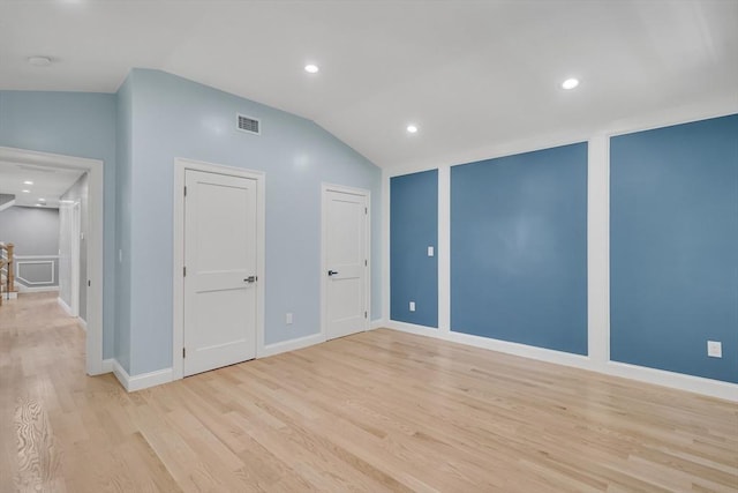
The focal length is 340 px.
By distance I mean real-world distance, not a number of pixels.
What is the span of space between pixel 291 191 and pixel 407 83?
1.91 m

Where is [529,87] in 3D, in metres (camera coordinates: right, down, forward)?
(1.58, -1.57, 3.33)

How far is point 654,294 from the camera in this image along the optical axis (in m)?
3.35

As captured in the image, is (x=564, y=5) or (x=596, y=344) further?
(x=596, y=344)

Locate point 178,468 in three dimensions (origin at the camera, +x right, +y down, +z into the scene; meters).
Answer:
(-1.14, 1.32, 2.02)

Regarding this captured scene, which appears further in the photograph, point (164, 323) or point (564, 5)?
point (164, 323)

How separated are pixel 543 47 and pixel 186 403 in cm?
424

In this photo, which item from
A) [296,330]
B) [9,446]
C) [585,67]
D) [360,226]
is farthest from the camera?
[360,226]

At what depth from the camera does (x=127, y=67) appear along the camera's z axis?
3094mm

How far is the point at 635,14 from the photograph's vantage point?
239 centimetres

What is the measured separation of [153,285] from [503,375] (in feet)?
11.9

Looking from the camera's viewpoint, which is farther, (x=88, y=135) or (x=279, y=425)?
(x=88, y=135)

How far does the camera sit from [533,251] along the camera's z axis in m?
4.14

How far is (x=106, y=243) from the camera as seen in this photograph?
11.8ft

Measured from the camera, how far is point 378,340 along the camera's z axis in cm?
494

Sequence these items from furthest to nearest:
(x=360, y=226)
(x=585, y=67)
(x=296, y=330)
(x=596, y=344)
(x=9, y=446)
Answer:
1. (x=360, y=226)
2. (x=296, y=330)
3. (x=596, y=344)
4. (x=585, y=67)
5. (x=9, y=446)

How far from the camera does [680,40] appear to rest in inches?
101

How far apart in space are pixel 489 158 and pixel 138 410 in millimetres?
4621

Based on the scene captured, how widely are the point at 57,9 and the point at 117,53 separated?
26.5 inches

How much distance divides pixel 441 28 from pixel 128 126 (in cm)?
298

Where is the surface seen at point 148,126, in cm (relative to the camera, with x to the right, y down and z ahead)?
(-210, -114, 322)

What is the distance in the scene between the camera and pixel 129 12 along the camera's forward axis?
229cm

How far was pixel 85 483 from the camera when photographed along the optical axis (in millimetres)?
1893
